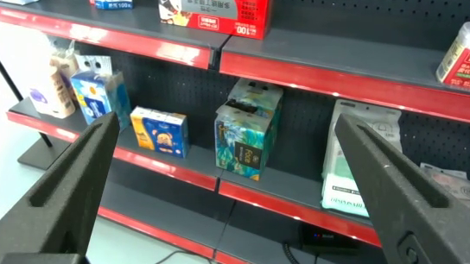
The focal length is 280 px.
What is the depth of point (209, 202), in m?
1.137
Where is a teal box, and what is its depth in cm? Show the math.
Location: (99, 89)
Opposite edges: (80, 106), (127, 94)
Span in the image = √((127 - 80)² + (106 - 94)²) = 49 px
Physical span ≈ 15.0 cm
Depth = focal length · physical span / span in the image = 280 · 15.0 / 49 = 85.7 cm
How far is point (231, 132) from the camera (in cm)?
70.9
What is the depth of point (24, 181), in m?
1.305
